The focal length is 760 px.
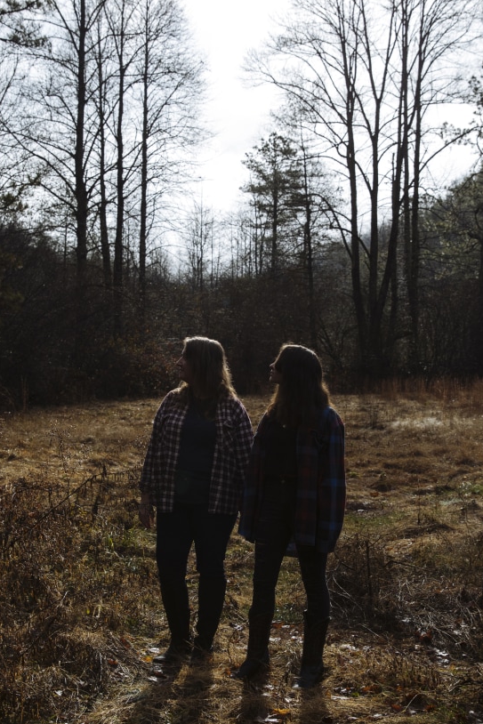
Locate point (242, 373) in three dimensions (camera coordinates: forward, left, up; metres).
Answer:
(27.08, -0.03, -0.40)

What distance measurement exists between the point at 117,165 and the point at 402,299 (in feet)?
37.4

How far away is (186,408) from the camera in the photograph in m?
4.81

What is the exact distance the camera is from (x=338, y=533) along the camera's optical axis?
4328 mm

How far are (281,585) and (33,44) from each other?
11.1 meters

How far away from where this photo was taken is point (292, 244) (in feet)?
101

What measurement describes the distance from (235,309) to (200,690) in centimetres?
2437

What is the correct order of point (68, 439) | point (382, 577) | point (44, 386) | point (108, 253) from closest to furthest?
point (382, 577) < point (68, 439) < point (44, 386) < point (108, 253)

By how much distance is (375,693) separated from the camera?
438 centimetres

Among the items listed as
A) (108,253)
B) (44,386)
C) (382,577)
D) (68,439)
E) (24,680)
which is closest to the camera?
(24,680)

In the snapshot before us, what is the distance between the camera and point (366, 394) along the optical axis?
24.5 meters

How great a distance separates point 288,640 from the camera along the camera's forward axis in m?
5.27

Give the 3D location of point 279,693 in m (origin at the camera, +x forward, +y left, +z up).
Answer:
(4.31, -0.22, -1.91)

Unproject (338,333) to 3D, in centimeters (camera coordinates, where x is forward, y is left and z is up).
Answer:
(3083, -392, 116)

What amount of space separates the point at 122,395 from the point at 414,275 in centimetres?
1163

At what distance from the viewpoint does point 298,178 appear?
3136cm

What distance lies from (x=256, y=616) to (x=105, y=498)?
466 cm

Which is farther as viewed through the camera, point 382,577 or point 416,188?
point 416,188

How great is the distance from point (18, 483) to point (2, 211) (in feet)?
24.1

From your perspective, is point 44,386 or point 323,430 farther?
point 44,386

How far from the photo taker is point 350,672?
184 inches

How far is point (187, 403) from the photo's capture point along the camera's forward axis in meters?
4.83

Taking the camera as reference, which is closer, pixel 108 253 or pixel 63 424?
pixel 63 424
